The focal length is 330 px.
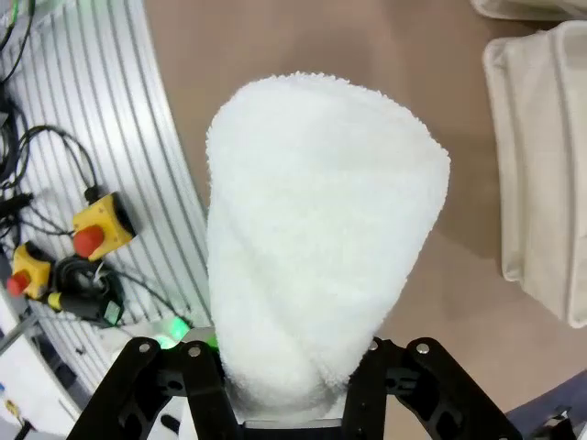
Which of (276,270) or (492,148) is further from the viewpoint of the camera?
(492,148)

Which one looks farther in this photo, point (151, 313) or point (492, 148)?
point (151, 313)

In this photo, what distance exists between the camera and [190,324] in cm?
54.1

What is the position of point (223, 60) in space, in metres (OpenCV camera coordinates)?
(-0.068, -0.159, 0.287)

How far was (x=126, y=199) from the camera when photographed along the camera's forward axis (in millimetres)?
483

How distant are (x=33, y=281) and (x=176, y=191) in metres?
0.339

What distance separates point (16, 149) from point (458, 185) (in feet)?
2.300

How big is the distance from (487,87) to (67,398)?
99.3cm

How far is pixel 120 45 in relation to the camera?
0.408m

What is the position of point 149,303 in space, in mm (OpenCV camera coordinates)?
(-252, 134, 530)

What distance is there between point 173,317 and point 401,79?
496mm

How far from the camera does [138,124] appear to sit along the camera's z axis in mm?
448

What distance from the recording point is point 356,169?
78 mm

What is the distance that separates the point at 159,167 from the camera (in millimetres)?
468

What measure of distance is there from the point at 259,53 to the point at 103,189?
35.2 cm

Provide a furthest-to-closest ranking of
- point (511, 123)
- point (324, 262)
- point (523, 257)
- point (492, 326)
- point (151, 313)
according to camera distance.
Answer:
point (151, 313) > point (492, 326) > point (523, 257) > point (511, 123) > point (324, 262)

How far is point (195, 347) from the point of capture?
106 millimetres

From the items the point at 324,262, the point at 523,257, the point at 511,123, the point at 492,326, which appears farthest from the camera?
the point at 492,326

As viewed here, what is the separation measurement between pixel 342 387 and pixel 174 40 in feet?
1.072

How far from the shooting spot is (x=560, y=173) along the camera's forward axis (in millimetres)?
211

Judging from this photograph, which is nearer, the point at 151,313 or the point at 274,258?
the point at 274,258

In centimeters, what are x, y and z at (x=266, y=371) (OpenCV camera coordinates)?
(-0.9, 4.5, 9.6)

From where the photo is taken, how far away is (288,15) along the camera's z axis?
0.272 metres
